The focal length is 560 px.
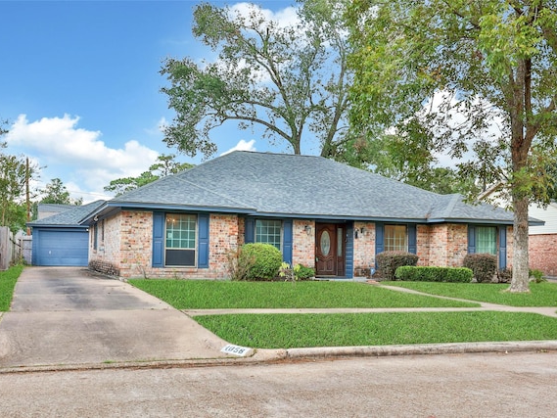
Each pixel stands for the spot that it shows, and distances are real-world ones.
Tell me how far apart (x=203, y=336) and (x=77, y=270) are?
19558 millimetres

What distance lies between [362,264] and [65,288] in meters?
12.1

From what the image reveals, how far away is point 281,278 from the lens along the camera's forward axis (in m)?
20.7

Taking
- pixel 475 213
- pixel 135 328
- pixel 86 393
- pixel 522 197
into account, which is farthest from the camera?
pixel 475 213

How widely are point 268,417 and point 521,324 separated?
25.6 feet

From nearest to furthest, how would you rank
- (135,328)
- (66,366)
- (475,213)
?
1. (66,366)
2. (135,328)
3. (475,213)

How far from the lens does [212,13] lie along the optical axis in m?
35.3

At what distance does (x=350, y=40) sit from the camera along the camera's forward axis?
17947 millimetres

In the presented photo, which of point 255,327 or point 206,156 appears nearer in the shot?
point 255,327

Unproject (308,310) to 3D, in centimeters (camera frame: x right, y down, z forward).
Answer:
(65, 220, 1205)

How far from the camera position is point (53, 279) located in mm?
19263

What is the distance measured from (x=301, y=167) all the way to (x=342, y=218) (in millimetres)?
5580

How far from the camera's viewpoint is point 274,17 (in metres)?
35.8

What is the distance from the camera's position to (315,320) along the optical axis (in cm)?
1052

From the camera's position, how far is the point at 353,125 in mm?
17603

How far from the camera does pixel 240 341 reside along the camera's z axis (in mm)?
8639

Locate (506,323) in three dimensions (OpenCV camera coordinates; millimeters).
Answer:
(4569, 2294, 11152)

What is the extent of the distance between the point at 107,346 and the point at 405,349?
14.8 feet

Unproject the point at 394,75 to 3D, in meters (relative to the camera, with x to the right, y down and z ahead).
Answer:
(3.35, -3.83, 16.06)

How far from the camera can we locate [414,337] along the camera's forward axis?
9361 millimetres

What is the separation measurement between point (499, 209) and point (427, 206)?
12.3 ft

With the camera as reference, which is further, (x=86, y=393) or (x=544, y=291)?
(x=544, y=291)

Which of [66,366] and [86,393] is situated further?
[66,366]
